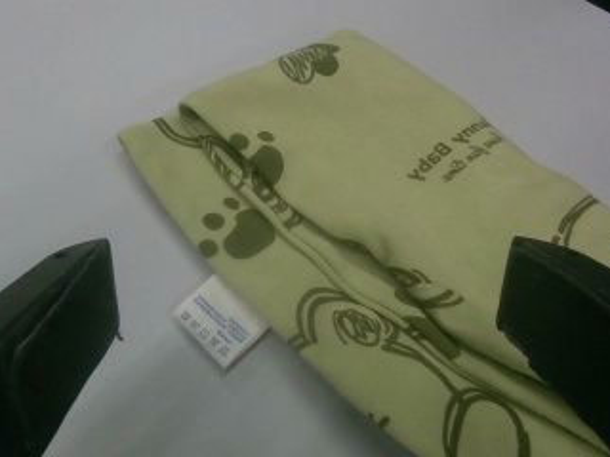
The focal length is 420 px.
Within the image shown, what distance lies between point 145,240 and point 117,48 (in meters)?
0.111

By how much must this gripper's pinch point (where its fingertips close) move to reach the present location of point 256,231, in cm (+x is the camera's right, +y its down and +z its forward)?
(-1.6, -0.7, 3.6)

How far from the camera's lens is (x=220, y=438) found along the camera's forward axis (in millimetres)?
119

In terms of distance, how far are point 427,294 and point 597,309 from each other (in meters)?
0.070

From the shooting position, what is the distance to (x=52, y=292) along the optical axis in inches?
2.57

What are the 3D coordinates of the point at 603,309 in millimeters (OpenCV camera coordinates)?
(44, 12, 65)

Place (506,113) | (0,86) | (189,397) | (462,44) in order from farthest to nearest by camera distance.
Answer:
(462,44)
(506,113)
(0,86)
(189,397)

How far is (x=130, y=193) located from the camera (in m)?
0.155

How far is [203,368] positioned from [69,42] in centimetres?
16.9

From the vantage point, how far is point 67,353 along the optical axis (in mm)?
68

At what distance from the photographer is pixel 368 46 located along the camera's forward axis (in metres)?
0.201

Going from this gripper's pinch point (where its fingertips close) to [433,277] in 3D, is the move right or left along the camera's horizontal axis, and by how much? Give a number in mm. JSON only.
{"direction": "right", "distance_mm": 43}

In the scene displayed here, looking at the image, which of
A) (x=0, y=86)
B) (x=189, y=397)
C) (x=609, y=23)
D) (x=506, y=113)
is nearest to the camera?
(x=189, y=397)

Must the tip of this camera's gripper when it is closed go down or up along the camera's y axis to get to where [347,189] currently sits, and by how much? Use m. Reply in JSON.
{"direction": "up", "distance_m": 0.023}

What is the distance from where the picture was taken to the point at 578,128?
0.250 m

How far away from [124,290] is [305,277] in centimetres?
6.1

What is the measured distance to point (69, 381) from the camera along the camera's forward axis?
68mm

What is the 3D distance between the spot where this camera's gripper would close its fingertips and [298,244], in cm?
3.4

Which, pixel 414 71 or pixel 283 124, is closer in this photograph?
pixel 283 124

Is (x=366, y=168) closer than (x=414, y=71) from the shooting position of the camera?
Yes

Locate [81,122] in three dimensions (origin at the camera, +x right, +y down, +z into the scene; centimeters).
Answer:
(-9.5, -4.5, 16.6)

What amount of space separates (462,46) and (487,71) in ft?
0.078

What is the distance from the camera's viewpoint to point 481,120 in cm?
18.4

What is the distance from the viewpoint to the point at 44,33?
18.9 cm

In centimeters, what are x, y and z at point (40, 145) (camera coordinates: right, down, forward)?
(-10.6, -3.3, 15.6)

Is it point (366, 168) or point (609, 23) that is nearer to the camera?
point (366, 168)

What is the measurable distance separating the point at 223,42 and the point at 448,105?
11.8 centimetres
